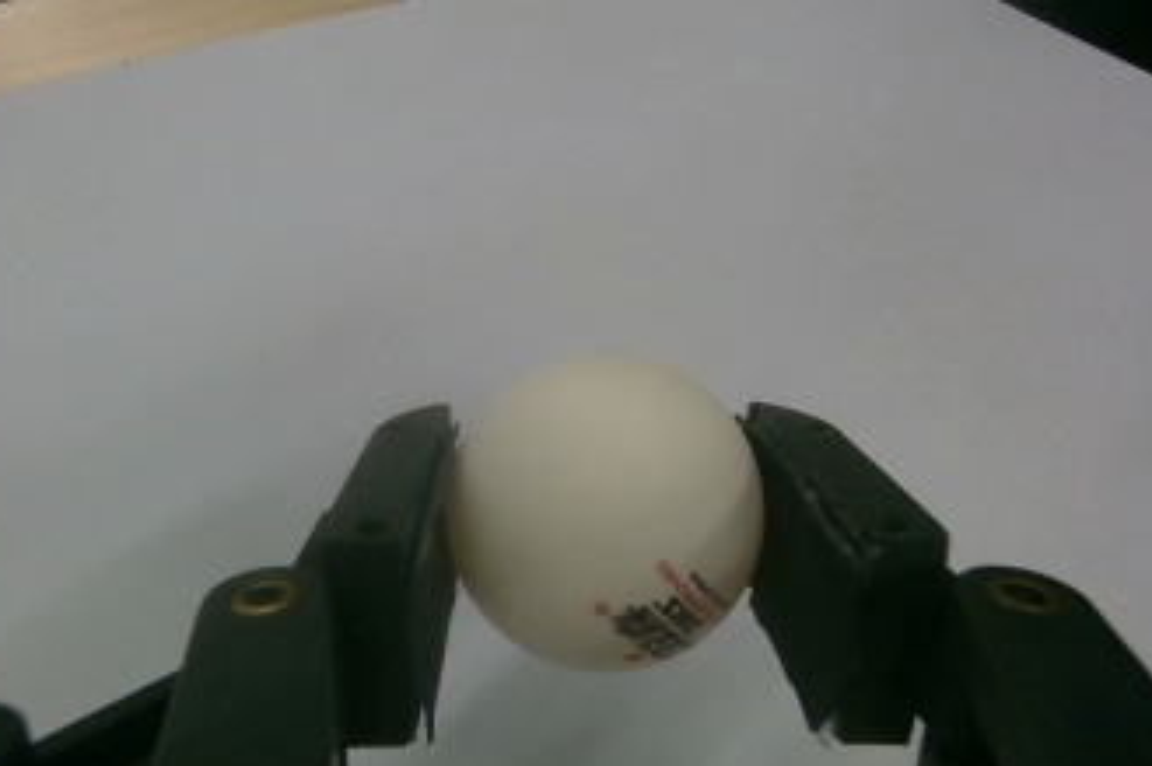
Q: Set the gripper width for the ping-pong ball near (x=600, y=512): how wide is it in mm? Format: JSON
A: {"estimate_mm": 31}
